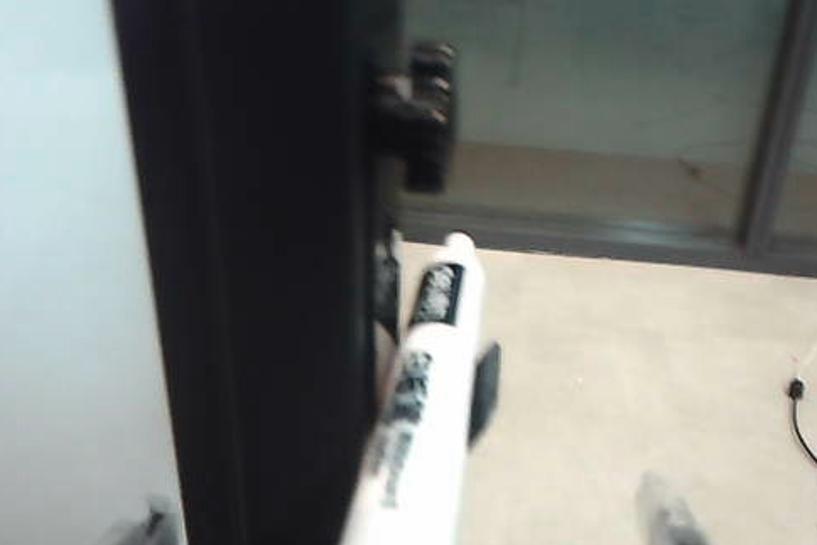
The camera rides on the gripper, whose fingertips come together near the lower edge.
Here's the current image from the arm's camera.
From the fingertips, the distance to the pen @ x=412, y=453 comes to 0.5 inches.
